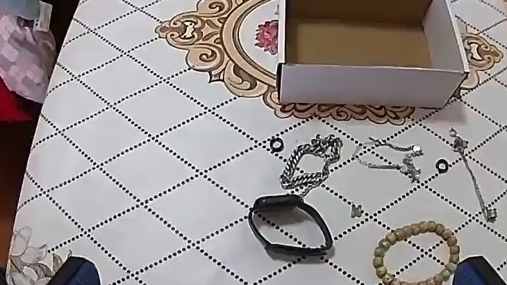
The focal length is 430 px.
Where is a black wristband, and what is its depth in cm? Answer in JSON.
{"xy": [269, 204], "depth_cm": 37.1}
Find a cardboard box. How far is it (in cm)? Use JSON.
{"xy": [358, 40], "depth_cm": 47.0}
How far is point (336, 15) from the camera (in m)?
0.48
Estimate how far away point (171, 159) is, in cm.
40.6
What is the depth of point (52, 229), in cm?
36.9
